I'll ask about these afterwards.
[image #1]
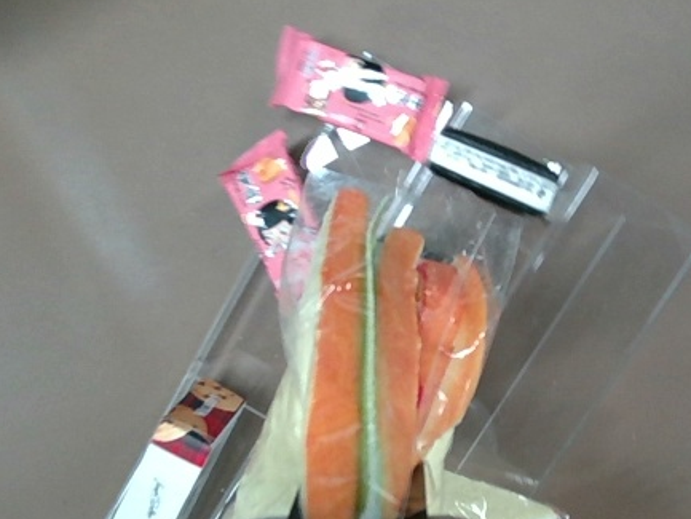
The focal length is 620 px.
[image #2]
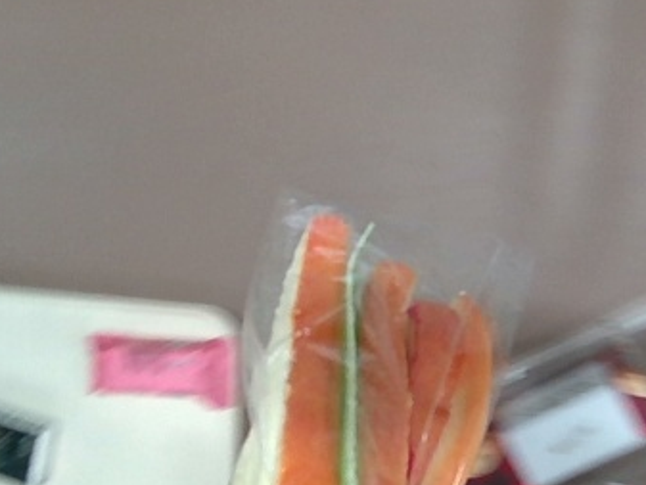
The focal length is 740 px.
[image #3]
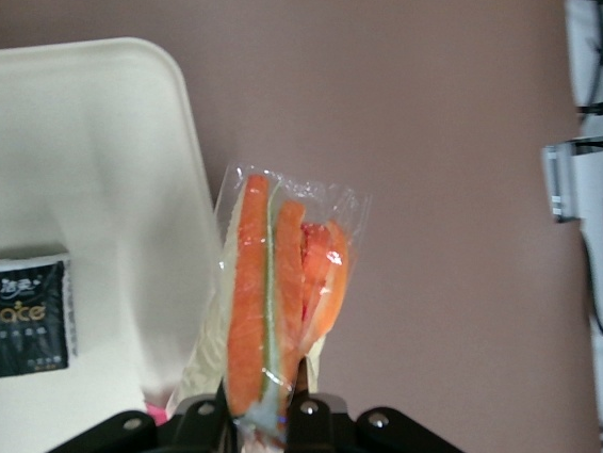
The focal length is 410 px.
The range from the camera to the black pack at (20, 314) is 25.2 cm.
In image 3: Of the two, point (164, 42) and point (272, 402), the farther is point (164, 42).
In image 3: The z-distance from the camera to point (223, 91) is 31.3 cm.
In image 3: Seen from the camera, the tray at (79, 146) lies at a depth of 28.3 cm.
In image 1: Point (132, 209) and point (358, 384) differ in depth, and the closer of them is point (358, 384).
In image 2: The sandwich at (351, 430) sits 13.6 cm from the camera.
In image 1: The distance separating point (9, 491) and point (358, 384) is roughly 57.5 cm.
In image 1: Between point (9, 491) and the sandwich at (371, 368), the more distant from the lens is point (9, 491).
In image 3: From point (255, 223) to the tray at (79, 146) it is 19.6 cm.
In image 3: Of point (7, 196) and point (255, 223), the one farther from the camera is point (7, 196).
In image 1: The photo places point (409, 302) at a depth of 15.2 cm.
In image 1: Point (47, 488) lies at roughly 57.9 cm from the camera.
